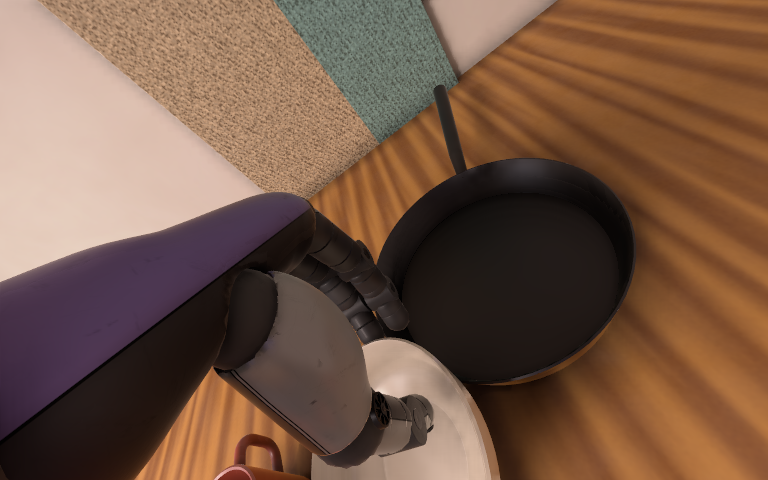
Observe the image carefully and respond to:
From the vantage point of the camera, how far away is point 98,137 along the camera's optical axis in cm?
57.8

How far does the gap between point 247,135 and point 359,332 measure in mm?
486

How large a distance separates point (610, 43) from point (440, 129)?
0.272 m

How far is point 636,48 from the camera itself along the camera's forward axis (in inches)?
17.41

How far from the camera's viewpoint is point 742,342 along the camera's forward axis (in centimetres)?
22.7

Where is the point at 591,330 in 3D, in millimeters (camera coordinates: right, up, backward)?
(177, -77, -277)

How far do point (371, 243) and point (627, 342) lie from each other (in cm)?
34.4

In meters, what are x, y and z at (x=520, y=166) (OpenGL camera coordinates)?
(0.160, 0.086, -0.380)

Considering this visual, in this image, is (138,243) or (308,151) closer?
(138,243)

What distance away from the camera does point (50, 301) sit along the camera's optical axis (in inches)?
2.92

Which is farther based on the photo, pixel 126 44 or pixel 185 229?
pixel 126 44

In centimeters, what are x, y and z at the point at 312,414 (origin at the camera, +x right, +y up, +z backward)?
(-2.9, -7.1, -13.2)

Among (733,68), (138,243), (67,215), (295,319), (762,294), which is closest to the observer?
(138,243)

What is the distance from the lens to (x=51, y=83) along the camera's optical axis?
517mm

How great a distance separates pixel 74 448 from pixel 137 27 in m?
0.633

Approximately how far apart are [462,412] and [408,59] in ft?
1.942

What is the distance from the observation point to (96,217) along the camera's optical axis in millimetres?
662

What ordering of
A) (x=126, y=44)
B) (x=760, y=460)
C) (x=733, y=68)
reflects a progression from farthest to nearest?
(x=126, y=44) > (x=733, y=68) > (x=760, y=460)

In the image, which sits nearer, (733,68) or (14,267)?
(733,68)

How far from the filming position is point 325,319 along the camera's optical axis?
0.133 meters

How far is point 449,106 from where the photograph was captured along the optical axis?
0.490 metres

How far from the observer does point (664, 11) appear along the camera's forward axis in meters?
0.453

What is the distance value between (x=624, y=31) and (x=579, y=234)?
0.365 meters
